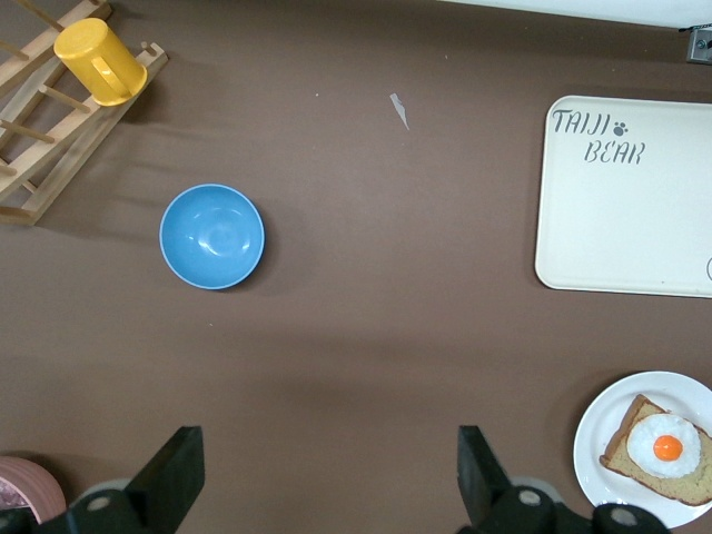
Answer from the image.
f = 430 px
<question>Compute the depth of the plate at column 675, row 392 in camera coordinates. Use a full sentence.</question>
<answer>Measured from the camera, the plate at column 675, row 392 is 58.5 cm away.</answer>
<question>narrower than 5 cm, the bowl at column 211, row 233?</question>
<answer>No</answer>
